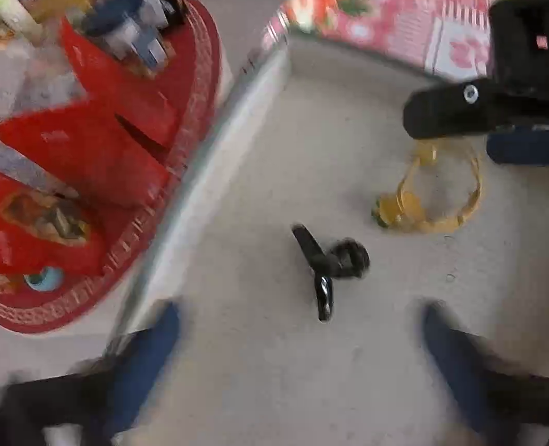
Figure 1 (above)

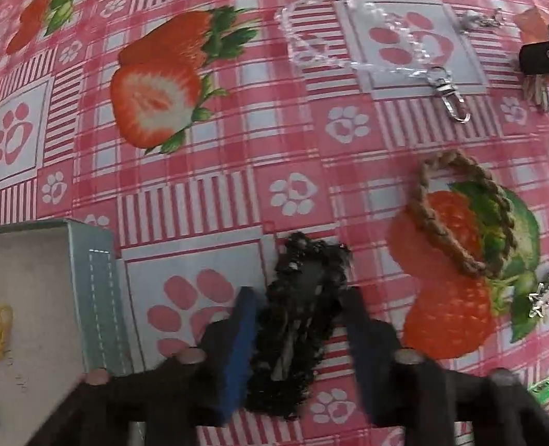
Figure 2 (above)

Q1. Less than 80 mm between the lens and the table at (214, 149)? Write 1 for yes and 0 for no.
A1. 0

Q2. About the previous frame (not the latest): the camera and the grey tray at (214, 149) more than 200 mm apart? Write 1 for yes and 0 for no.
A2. 0

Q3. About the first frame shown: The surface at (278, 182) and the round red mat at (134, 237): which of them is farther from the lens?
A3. The round red mat at (134, 237)

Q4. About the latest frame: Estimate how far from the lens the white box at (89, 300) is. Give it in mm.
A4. Roughly 104 mm

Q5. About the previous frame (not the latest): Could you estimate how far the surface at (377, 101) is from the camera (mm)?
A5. Roughly 158 mm

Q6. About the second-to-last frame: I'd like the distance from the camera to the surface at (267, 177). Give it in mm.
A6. Roughly 159 mm

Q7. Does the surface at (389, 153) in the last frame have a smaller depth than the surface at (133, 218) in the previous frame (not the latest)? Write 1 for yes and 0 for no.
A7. 1

